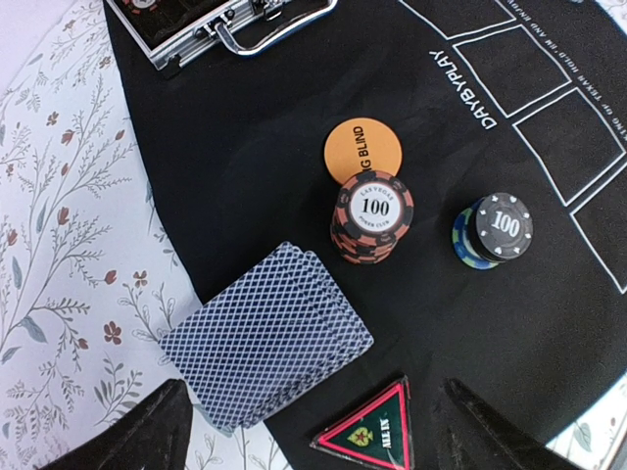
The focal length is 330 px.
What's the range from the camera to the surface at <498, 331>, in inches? 6.9 inches.
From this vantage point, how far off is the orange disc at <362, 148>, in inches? 8.0 inches.
